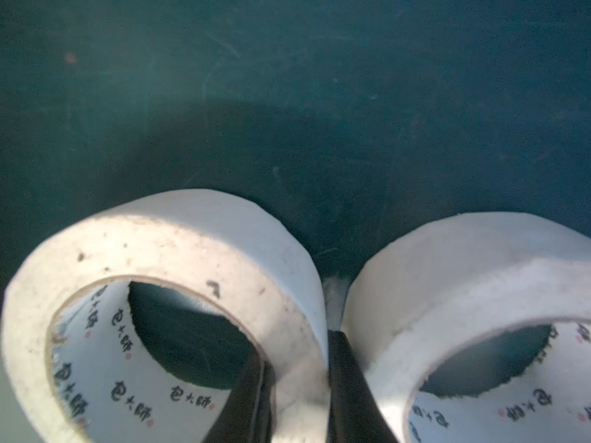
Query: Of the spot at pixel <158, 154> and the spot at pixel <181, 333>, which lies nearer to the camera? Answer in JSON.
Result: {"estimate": "spot at pixel <158, 154>"}
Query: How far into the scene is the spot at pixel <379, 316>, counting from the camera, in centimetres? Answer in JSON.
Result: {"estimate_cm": 8.5}
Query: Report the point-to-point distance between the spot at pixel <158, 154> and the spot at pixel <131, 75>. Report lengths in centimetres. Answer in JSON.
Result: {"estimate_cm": 2.7}
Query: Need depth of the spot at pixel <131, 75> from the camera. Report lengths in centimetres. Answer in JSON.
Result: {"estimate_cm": 8.8}
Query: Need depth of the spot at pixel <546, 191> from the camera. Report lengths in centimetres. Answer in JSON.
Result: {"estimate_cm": 10.0}
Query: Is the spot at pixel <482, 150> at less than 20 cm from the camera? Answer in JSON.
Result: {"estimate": true}
